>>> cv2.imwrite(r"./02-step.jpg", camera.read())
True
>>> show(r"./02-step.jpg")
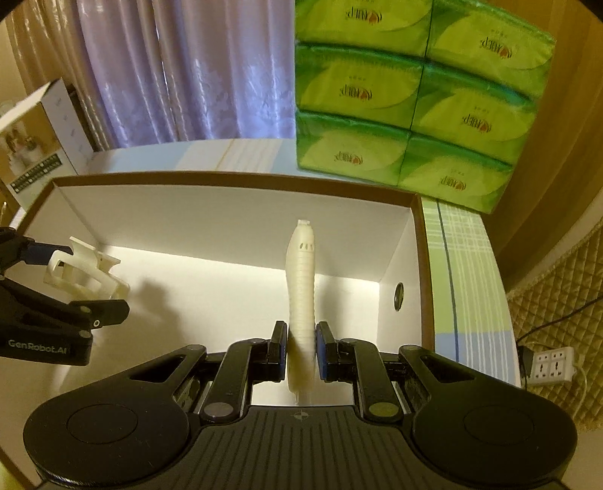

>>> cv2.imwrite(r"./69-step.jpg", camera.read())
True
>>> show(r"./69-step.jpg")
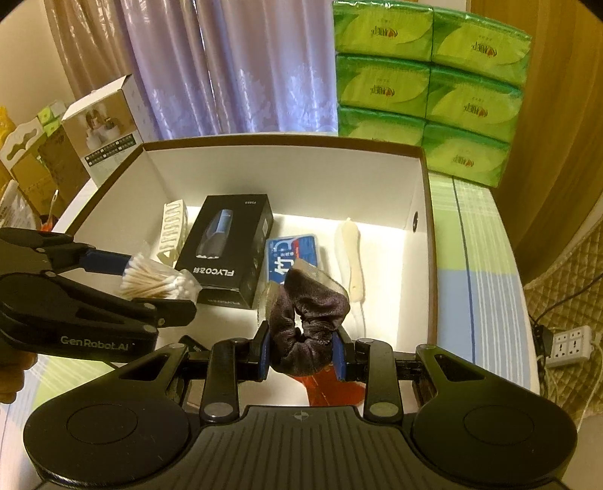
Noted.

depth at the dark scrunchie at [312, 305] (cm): 12.5
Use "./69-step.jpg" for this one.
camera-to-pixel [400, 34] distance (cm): 24.9
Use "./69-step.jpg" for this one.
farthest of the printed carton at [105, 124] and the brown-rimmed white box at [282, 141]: printed carton
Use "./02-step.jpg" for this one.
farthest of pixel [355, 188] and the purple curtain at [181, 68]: purple curtain at [181, 68]
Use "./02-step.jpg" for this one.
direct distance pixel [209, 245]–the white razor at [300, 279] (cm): 14.2
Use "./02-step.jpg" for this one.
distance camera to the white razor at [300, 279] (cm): 13.4
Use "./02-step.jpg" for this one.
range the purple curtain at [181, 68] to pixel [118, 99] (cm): 38.9
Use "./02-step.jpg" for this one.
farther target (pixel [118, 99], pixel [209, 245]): pixel [118, 99]
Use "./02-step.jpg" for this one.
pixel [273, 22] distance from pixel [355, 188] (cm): 107.7
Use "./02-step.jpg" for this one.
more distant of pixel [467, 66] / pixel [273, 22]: pixel [273, 22]
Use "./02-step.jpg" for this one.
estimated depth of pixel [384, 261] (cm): 22.6
